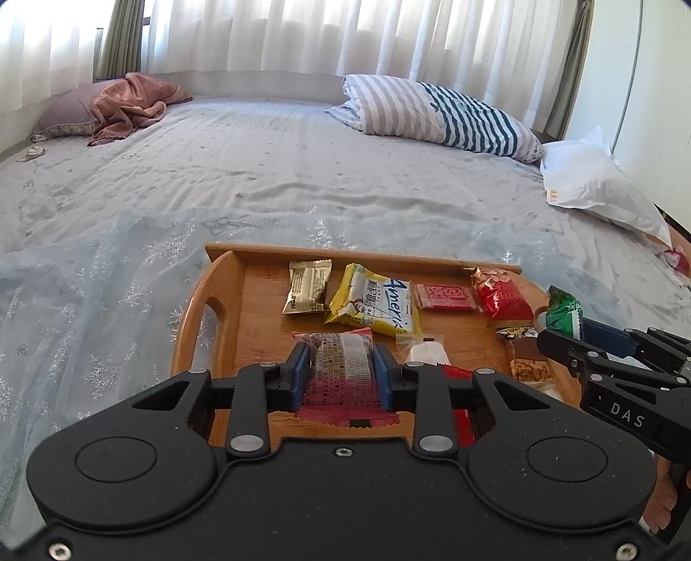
Q1. is the pink-wrapped snack bar at (341, 371) closer than 30 centimeters to the camera
A1. yes

Q2. How far off is the spot at (246, 140) from whoever took this picture?
A2. That's 71.5 centimeters.

Q3. Estimate depth: the oval wooden tray at (225, 276).
A3. Maybe 26.9 centimeters.

Q4. Work out how far the spot at (125, 320) is from the camera's viewpoint.
A4. Around 22.3 centimeters.

Q5. Which has the larger distance to the camera, the spot at (483, 379) or the spot at (485, 118)?
A5. That's the spot at (485, 118).

Q6. Say whether the spot at (356, 281) is located less than 50 centimeters from the camera that shot this.
A6. yes

